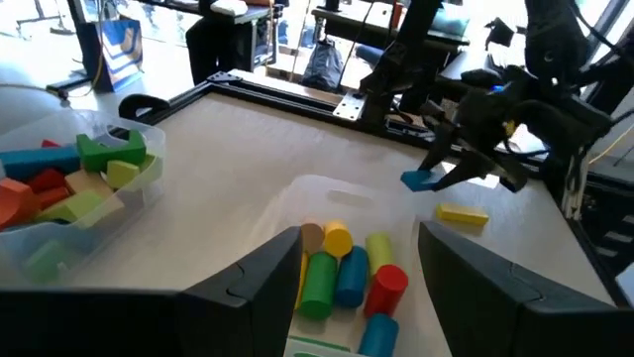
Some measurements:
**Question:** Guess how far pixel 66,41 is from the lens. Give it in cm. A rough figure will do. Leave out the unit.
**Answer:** 324

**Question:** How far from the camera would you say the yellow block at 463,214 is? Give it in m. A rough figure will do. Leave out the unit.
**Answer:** 0.47

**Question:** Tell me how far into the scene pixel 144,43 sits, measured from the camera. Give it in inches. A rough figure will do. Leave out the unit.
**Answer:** 118

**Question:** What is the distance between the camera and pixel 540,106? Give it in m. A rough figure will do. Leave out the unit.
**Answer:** 0.42

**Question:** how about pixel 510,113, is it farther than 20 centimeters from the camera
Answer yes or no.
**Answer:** yes

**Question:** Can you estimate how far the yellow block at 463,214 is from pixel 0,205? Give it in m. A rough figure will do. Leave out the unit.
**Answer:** 0.54

